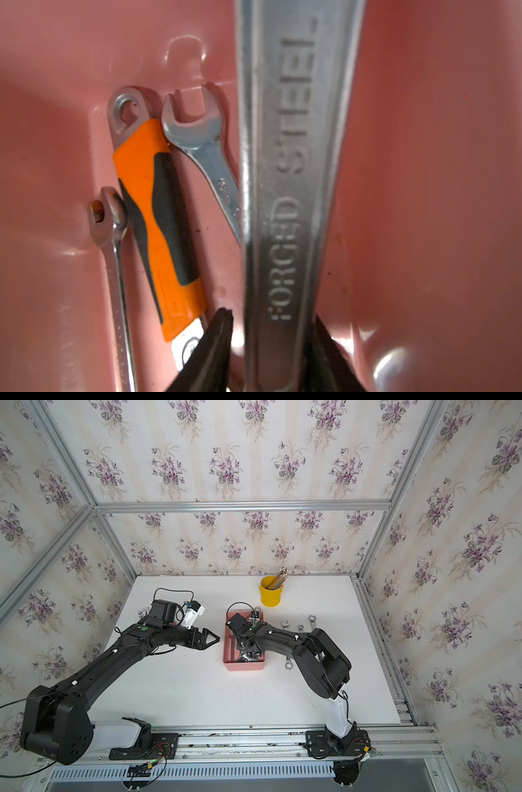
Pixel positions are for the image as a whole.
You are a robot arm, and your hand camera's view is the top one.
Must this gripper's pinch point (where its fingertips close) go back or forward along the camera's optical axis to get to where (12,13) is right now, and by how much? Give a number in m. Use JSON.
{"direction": "back", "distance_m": 0.019}

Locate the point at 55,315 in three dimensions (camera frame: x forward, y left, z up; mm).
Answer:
(104, 98, -53)

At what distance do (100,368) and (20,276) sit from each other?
0.214ft

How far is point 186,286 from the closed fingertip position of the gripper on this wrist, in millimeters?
42

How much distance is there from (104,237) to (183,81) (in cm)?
9.2

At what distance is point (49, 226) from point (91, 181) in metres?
0.030

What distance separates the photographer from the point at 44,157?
0.336ft

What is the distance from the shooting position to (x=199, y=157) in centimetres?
12.0

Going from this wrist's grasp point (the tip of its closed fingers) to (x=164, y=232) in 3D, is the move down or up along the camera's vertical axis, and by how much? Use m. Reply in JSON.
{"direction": "up", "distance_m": 0.033}

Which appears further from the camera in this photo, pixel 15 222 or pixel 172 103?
pixel 172 103

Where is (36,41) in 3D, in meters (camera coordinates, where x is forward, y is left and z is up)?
(0.087, 0.090, 0.058)

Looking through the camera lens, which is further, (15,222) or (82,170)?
(82,170)

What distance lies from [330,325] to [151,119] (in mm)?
140

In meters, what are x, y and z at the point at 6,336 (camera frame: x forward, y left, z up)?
(0.085, 0.099, -0.051)

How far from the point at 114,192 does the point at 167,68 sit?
70mm

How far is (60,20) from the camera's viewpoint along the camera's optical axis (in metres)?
0.085

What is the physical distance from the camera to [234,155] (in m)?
0.122

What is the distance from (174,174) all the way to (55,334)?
0.292 ft

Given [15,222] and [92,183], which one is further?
[92,183]

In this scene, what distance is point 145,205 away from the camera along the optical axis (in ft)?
0.369

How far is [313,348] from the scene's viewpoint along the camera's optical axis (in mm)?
73

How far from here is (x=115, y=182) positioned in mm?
126

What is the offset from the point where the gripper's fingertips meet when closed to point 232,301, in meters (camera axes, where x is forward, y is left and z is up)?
(0.027, 0.016, -0.004)

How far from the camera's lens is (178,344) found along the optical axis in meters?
0.114

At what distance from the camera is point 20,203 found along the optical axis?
3.68 inches
